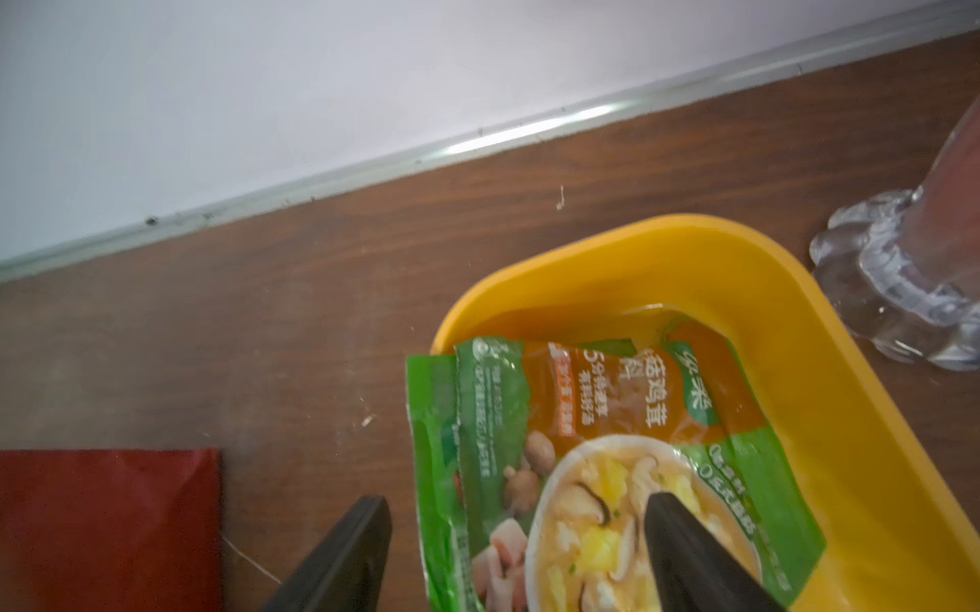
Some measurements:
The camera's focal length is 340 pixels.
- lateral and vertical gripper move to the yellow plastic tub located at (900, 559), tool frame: Right 14.5 cm; down 4.4 cm.
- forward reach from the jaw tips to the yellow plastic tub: 1.1 cm.
